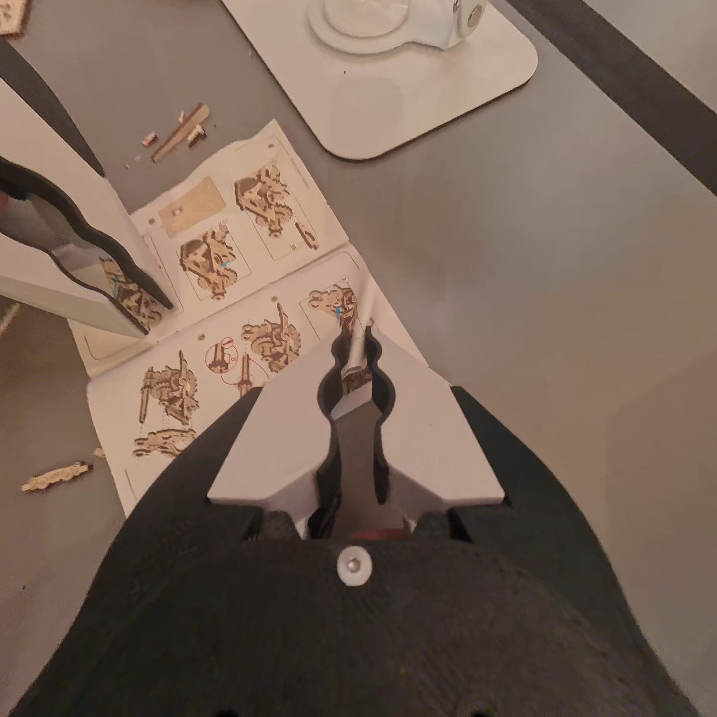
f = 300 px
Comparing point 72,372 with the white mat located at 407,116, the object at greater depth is the white mat located at 407,116.
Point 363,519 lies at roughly 14.5 centimetres from the camera.
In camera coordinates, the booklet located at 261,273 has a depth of 17.9 centimetres.
